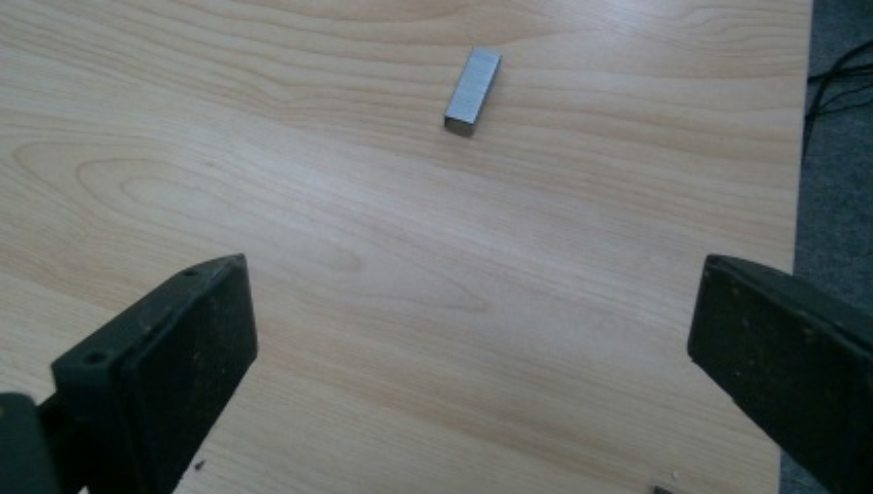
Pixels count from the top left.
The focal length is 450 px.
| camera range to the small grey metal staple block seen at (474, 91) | 17.7 cm |
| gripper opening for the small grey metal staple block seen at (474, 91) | 1.3 cm |
